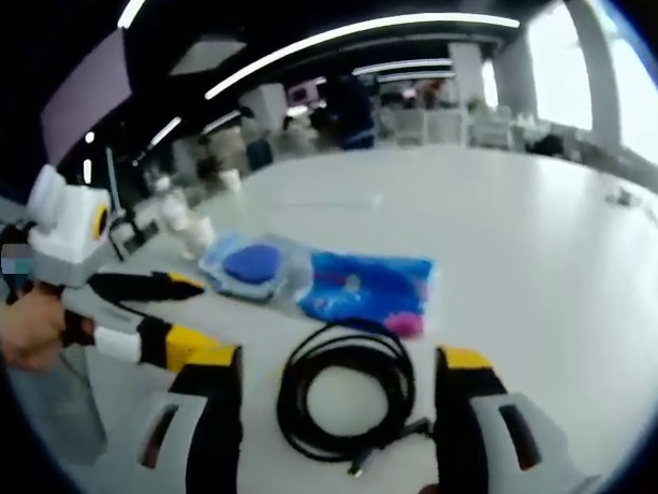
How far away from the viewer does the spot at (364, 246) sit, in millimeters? About 322 mm.
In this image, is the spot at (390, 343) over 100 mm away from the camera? Yes.
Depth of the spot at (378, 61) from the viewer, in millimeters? Roughly 3691 mm from the viewpoint.
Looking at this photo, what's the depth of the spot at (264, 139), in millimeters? About 3192 mm from the camera.
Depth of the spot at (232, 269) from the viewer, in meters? I'd say 0.325 m.
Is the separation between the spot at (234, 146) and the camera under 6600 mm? Yes.
